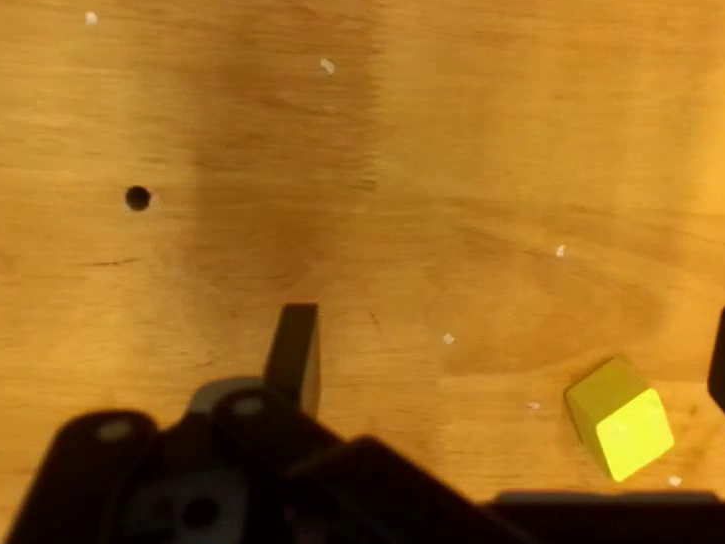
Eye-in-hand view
The yellow block at column 622, row 422 appears at a camera distance of 29.8 cm.
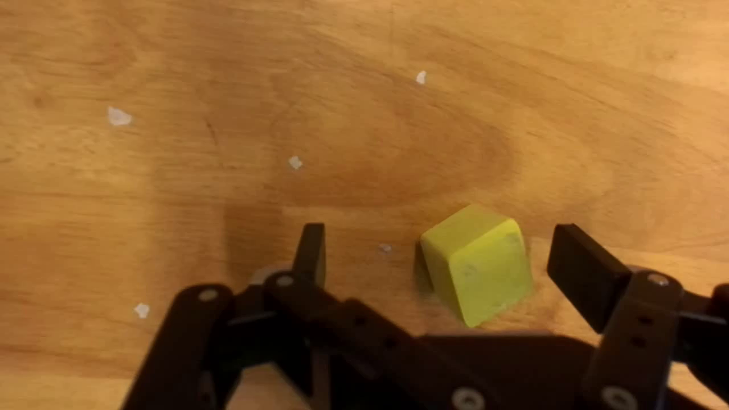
The spot at pixel column 125, row 102 appears at a camera distance of 15.4 cm.
